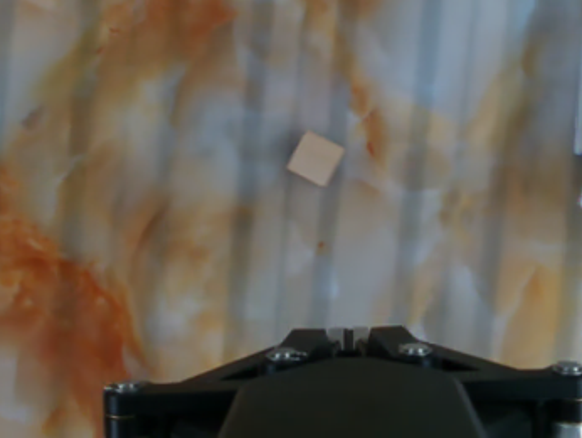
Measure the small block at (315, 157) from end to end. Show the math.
Real size ≈ 2.0 cm
Edge pixels: (306, 177), (326, 138)
Size in the image = √((326 - 306)² + (177 - 138)²) = 44 px
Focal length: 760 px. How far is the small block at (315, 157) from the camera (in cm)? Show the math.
Depth = focal length · real size / size in the image = 760 · 2.0 / 44 = 34.5 cm
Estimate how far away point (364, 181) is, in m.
0.364
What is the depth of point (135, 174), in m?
0.362
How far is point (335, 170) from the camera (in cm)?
36.4
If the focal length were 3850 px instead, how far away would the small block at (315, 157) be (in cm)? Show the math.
Depth = focal length · real size / size in the image = 3850 · 2.0 / 44 = 175.0 cm
